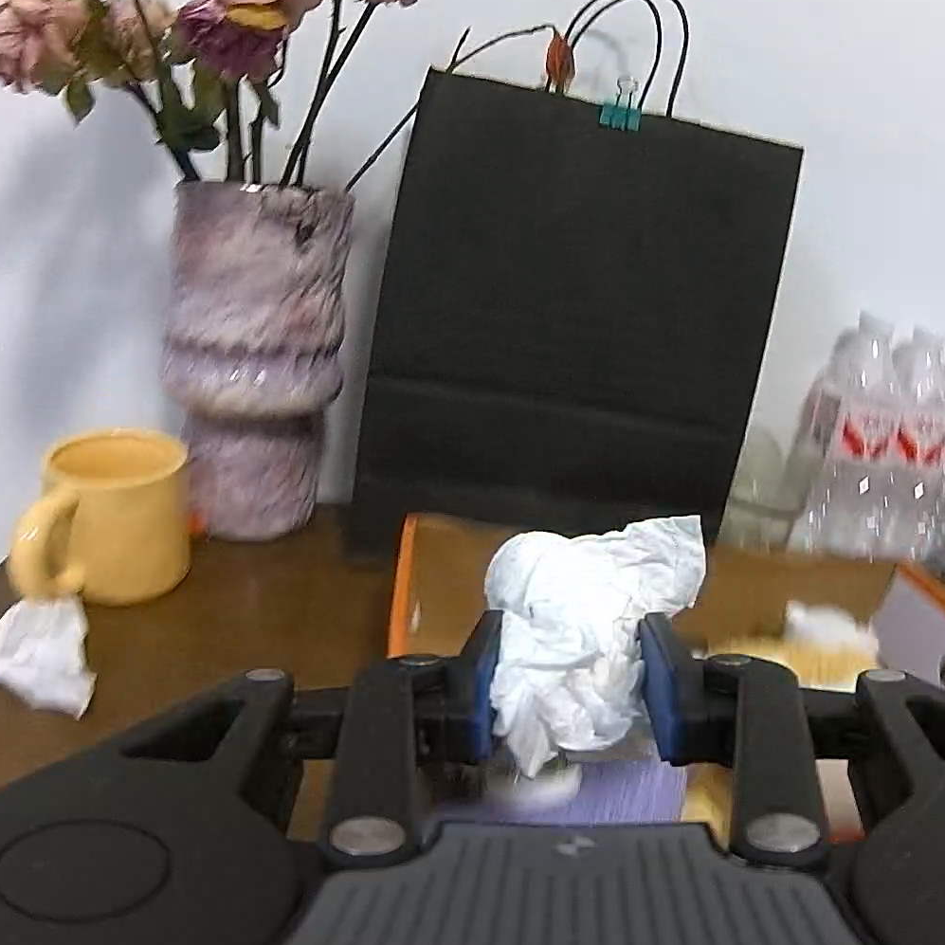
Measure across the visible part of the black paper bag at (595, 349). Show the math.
Real size ~ 25.0 cm
Endpoints: (379, 305), (756, 382)
Size in the image = sqrt((756 - 379)**2 + (382 - 305)**2) = 385 px
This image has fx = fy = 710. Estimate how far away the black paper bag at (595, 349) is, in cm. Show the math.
Distance from the camera = focal length * real size / size in the image = 710 * 25.0 / 385 = 46.1 cm
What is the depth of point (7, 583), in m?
0.33
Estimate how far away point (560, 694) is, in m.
0.12
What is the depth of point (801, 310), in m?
0.58
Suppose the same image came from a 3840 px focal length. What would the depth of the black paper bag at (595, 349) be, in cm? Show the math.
Distance from the camera = focal length * real size / size in the image = 3840 * 25.0 / 385 = 249.4 cm
